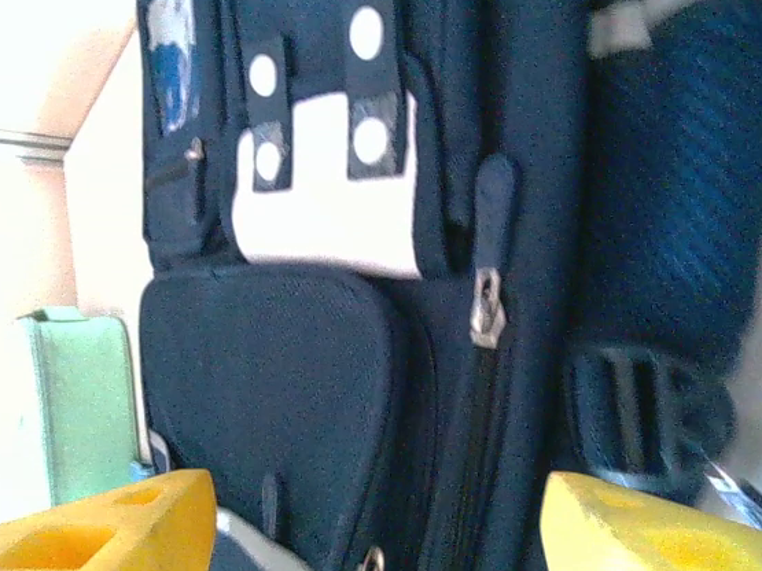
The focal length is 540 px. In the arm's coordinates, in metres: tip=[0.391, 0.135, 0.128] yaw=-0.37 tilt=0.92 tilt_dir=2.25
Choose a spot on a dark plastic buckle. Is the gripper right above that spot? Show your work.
Dark plastic buckle: pixel (666, 406)
Where the gripper would land: (581, 423)
Gap right in the image ≈ 0.019 m
Gap up in the image ≈ 0.007 m
Image right, in the arm's axes = (cos(yaw), sin(yaw)) = (cos(-0.37), sin(-0.37)) = (0.932, -0.362)
Image up, in the arm's axes = (-sin(yaw), cos(yaw)) = (0.362, 0.932)
Move = gap right × image right + gap up × image up = 0.019 × (0.932, -0.362) + 0.007 × (0.362, 0.932) = (0.020, 0.000) m
Goal = tip + move = (0.391, 0.135) + (0.020, 0.000) = (0.411, 0.135) m
Length of the move = √(0.020² + 0.000²) = 0.02000 m
Lined up (within 0.02 m)? 0.02000 ≥ 0.02, so no
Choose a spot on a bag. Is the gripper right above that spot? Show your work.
Bag: pixel (352, 310)
Where the gripper would land: (581, 423)
Gap right in the image ≈ -0.069 m
Gap up in the image ≈ 0.026 m
Image right, in the arm's axes = (cos(yaw), sin(yaw)) = (cos(-0.37), sin(-0.37)) = (0.932, -0.362)
Image up, in the arm's axes = (-sin(yaw), cos(yaw)) = (0.362, 0.932)
Move = gap right × image right + gap up × image up = -0.069 × (0.932, -0.362) + 0.026 × (0.362, 0.932) = (-0.055, 0.049) m
Goal = tip + move = (0.391, 0.135) + (-0.055, 0.049) = (0.336, 0.184) m
Length of the move = √((-0.055)² + 0.049²) = 0.074 m
Lined up (within 0.02 m)? 0.074 ≥ 0.02, so no
